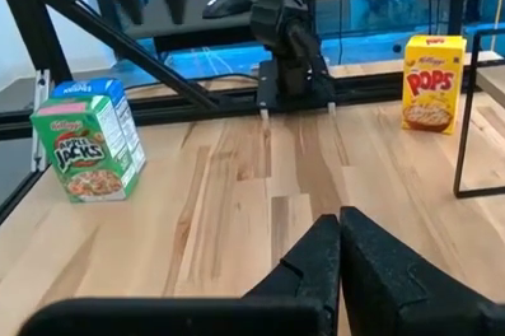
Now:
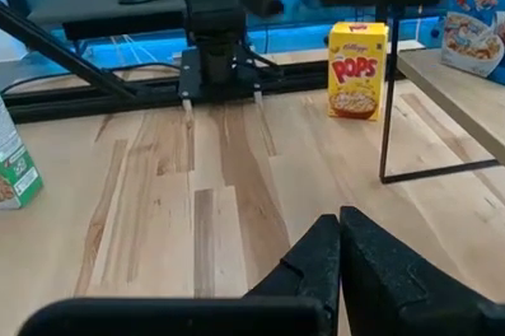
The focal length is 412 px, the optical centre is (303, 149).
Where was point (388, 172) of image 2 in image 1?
[463, 187]
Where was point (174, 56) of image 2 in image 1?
[252, 67]
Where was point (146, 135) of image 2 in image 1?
[227, 142]
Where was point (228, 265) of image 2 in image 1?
hidden
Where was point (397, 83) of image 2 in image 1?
[475, 95]
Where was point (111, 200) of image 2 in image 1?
[196, 201]
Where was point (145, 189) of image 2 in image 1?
[226, 192]
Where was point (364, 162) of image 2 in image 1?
[437, 175]
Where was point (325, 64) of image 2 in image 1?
[399, 76]
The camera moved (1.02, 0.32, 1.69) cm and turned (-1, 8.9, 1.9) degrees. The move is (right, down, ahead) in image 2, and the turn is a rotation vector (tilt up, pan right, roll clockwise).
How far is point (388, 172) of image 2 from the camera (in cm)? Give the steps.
Same point in image 1: (463, 187)
Lens distortion: small
With the camera's turn undone = (463, 187) rotated by (1, -8.9, -1.9) degrees = (394, 174)
Shift in x = 394 - 388 = 6 px, too small to triangulate
Depth ≈ 47.4 cm
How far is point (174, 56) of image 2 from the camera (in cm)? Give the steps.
Same point in image 1: (252, 67)
Lens distortion: small
With the camera's turn undone = (252, 67) rotated by (1, -8.9, -1.9) degrees = (182, 60)
Shift in x = 182 - 174 = 8 px, too small to triangulate
Depth ≈ 77.0 cm
